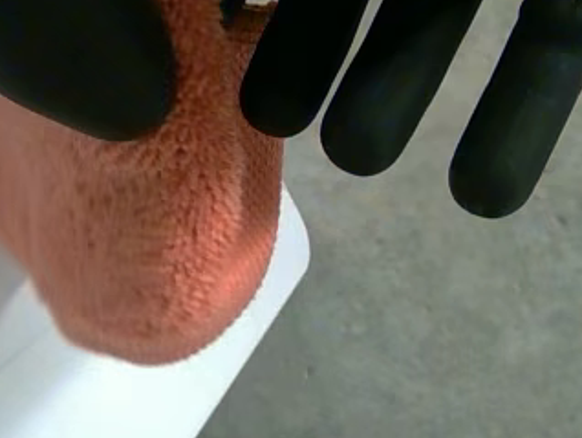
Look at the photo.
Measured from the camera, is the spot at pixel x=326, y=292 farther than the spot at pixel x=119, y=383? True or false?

true

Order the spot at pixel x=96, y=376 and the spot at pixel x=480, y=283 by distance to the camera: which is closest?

the spot at pixel x=96, y=376

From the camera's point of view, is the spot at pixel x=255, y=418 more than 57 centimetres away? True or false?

true

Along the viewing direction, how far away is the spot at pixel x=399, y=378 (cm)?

about 82.2 centimetres

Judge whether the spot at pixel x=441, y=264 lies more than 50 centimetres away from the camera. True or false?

true

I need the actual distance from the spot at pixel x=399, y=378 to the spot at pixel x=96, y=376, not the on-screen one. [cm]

about 45.3 centimetres

